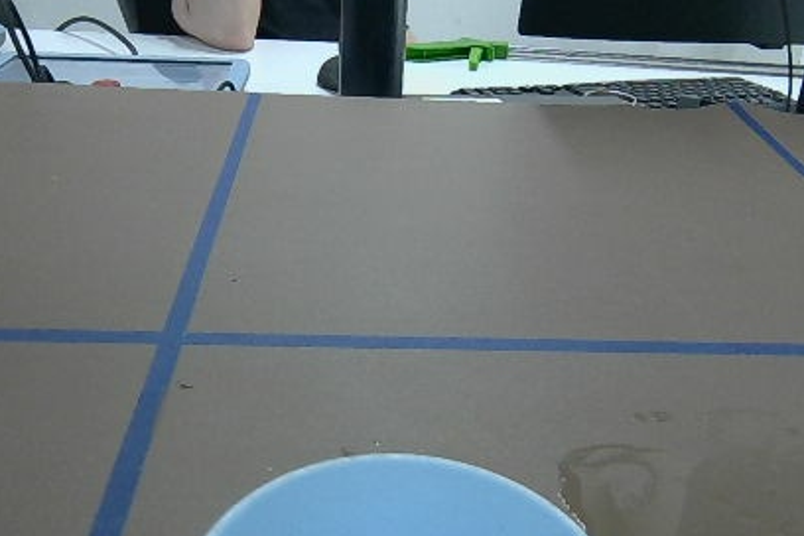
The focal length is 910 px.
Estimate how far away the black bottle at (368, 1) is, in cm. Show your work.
Real size ≈ 6.8 cm
Opposite edges: (342, 1), (407, 3)
Size in the image = √((407 − 342)² + (3 − 1)²) = 65 px
Depth = focal length × real size / size in the image = 910 × 6.8 / 65 = 95.2 cm
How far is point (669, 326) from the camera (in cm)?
42.8
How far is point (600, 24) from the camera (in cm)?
84.9
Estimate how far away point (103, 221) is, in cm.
50.1
